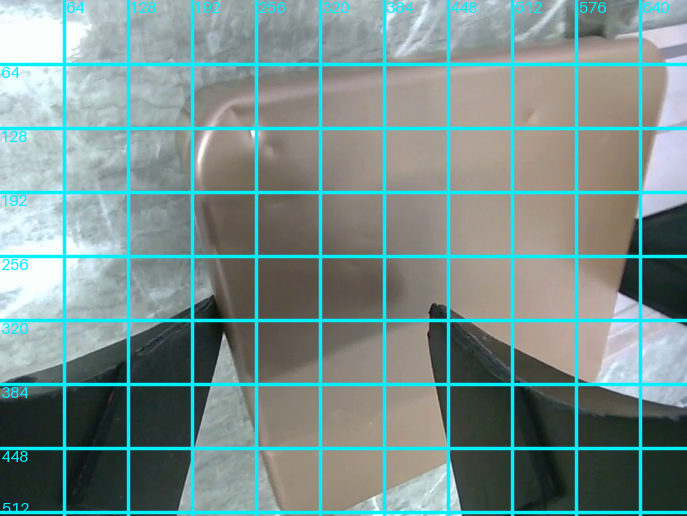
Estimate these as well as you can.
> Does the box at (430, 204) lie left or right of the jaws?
Right
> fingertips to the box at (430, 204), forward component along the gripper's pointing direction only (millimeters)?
Roughly 20 millimetres
